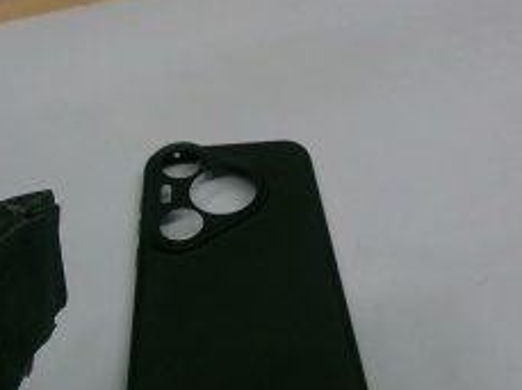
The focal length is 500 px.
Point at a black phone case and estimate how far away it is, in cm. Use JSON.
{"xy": [238, 309], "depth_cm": 17.8}
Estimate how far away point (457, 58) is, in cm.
30.9
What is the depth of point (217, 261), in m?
0.192
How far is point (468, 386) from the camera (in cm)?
16.8
